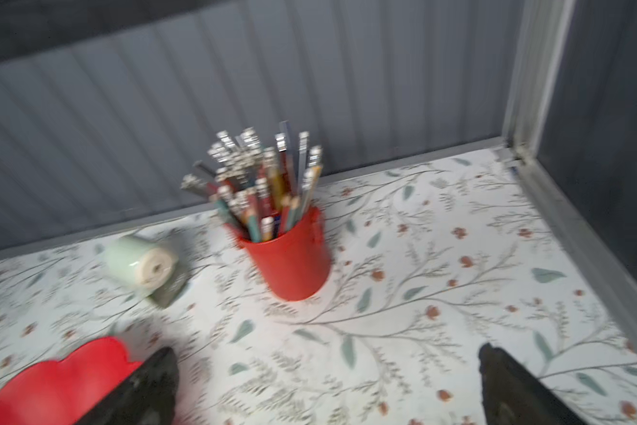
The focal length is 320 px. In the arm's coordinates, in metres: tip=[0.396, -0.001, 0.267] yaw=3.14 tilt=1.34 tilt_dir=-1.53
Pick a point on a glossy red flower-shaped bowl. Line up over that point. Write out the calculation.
Glossy red flower-shaped bowl: pixel (52, 393)
Going straight down, the gripper lands: below the image
Gap right in the image ≈ -0.354 m
Gap up in the image ≈ 0.092 m
Image right, in the arm's axes = (cos(yaw), sin(yaw)) = (cos(3.14), sin(3.14)) = (-1.000, 0.002)
Image up, in the arm's axes = (-sin(yaw), cos(yaw)) = (-0.002, -1.000)
Move = gap right × image right + gap up × image up = -0.354 × (-1.000, 0.002) + 0.092 × (-0.002, -1.000) = (0.354, -0.093) m
New position = tip + move = (0.396, -0.001) + (0.354, -0.093) = (0.750, -0.094) m
Length of the move = √(0.354² + (-0.093)²) = 0.366 m
Lined up before the move (within 0.02 m)? 0.366 ≥ 0.02, so no
